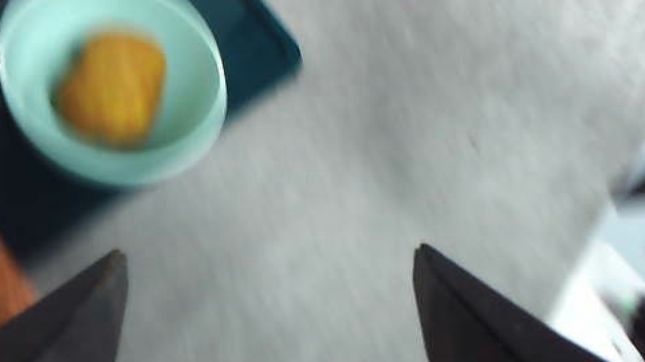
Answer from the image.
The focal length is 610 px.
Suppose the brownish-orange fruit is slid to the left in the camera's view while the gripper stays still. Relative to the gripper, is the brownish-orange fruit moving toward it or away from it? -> Away from it
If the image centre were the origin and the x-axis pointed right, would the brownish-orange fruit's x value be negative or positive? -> Negative
